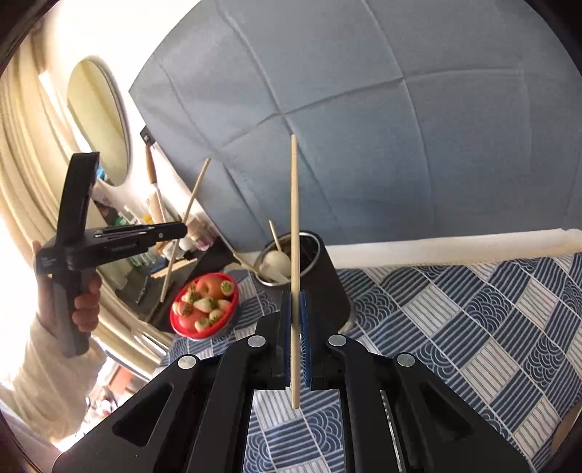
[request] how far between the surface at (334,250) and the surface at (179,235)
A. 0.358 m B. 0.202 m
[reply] A
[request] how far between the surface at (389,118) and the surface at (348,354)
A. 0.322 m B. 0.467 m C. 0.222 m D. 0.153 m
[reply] A
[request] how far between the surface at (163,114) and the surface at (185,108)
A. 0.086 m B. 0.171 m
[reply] A
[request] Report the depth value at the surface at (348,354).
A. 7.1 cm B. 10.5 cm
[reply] A
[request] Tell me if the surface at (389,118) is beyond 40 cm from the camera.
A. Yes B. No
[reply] B
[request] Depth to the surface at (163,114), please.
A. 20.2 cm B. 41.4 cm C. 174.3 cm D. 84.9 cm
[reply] B
